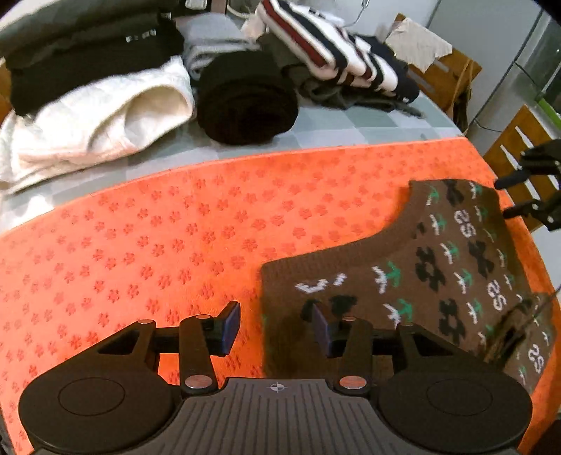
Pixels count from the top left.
Depth estimate for pixel (389, 208), please. No need to be exact.
27 cm.
the camera and pixel (150, 268) less than 34 cm apart? Answer yes or no.
Yes.
Please identify which of pixel (214, 238) and pixel (283, 319) is nearest the camera.
Pixel (283, 319).
Quick sanity check: pixel (401, 282) more than 40 cm out from the camera? Answer yes or no.
No.
What's the camera's distance to pixel (391, 324)? No need to be exact.
19 cm.
Need depth of pixel (180, 241) from the camera. No need to be exact.
21 cm.
